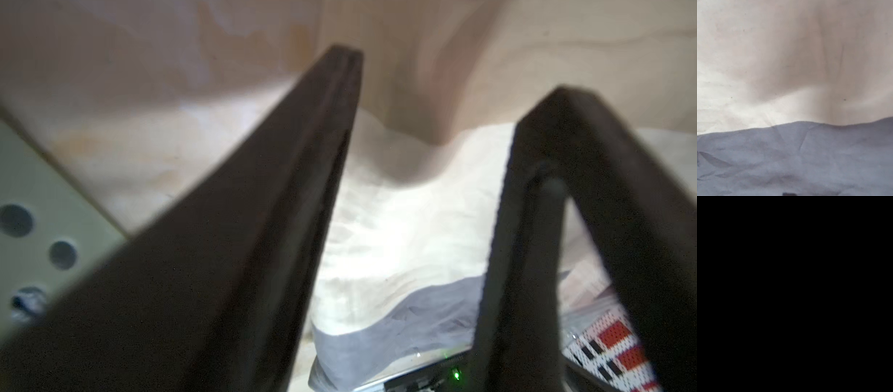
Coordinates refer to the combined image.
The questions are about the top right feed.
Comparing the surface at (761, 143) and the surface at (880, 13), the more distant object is the surface at (761, 143).
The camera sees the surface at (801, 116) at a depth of 13.5 cm.
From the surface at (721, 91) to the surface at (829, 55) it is 7.1 cm.
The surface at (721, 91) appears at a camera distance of 12.8 cm.
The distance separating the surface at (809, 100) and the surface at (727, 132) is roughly 6.3 cm.
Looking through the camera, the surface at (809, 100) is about 13.2 cm away.
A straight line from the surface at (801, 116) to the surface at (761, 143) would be 3.3 cm long.
